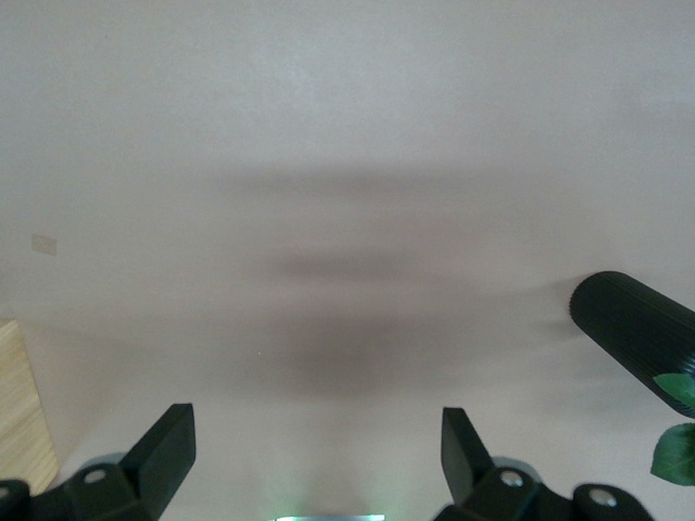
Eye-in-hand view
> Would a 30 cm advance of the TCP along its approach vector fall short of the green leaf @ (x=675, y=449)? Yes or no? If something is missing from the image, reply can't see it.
No
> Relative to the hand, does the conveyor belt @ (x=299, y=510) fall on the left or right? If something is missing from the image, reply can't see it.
can't see it
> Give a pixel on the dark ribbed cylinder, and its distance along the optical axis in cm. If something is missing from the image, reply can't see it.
(x=641, y=338), 45 cm
